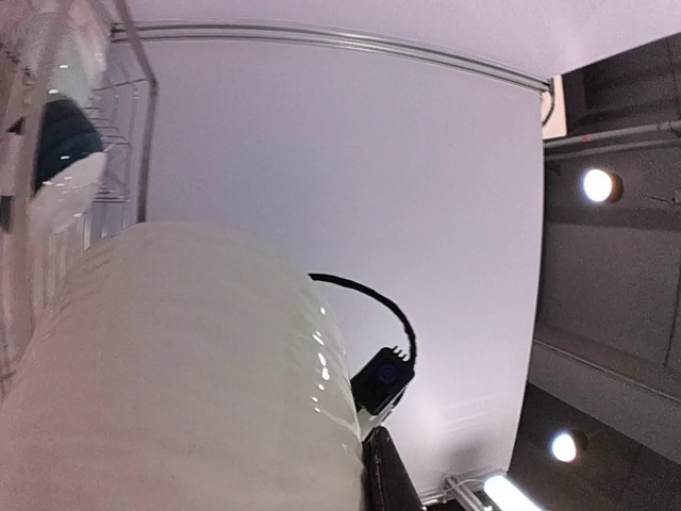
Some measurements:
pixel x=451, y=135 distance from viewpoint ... 28 inches.
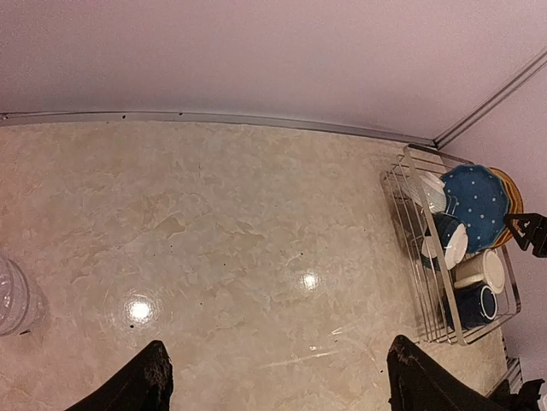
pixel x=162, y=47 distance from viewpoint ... 15 inches.
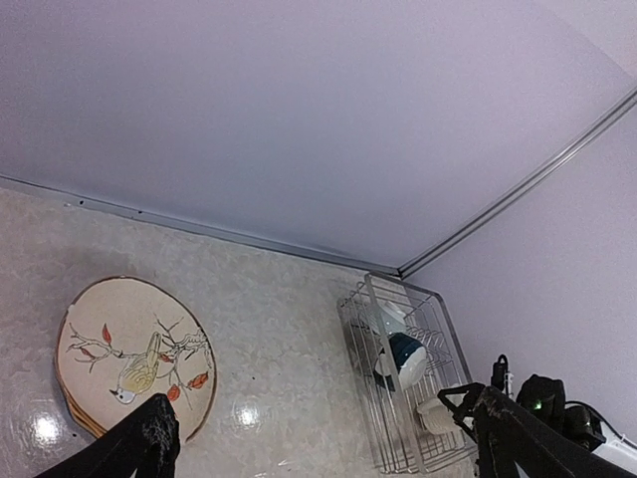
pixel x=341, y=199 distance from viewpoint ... 27 inches.
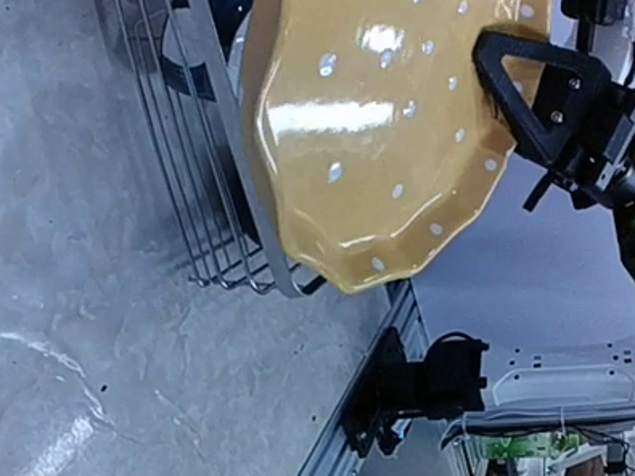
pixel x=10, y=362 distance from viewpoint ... 11 inches.
